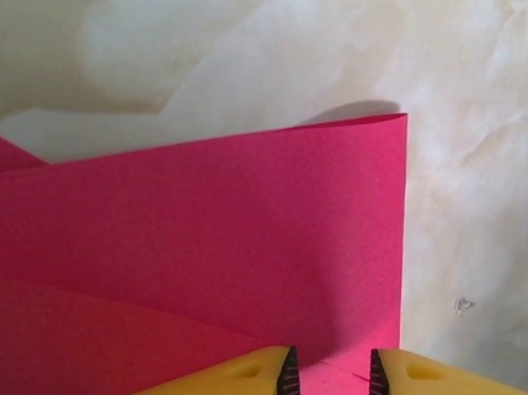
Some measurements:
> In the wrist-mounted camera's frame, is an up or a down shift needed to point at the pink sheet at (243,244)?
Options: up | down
up
